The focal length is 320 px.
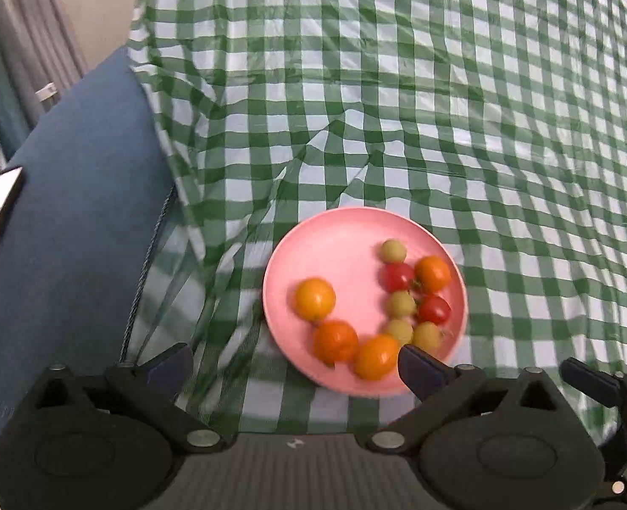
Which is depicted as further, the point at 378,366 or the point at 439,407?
the point at 378,366

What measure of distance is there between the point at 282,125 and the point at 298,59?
12.5 centimetres

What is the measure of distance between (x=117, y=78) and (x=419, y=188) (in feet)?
1.344

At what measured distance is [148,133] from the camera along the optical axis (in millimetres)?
277

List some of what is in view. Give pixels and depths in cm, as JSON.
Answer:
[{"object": "pink plate", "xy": [348, 241], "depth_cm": 33.6}, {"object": "blue cushion", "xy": [72, 208], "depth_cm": 19.5}, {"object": "creased checked cloth", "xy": [476, 135], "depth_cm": 45.2}]

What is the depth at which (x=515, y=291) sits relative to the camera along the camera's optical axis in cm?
31.6

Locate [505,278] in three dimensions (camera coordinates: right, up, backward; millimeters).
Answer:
(230, -25, -326)

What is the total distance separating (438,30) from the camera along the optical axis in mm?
401

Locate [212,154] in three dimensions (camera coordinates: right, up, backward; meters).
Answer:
(-0.135, 0.136, -0.393)

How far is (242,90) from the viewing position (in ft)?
1.391

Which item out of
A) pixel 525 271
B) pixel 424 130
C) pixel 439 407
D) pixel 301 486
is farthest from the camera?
pixel 424 130

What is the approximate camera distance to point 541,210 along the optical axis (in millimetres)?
387

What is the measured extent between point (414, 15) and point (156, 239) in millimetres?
520

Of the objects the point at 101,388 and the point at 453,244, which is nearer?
the point at 101,388

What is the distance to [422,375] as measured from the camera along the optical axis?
11.2cm

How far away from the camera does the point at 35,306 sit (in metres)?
0.150

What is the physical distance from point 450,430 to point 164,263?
1.001 ft

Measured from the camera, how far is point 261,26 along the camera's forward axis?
0.397 meters
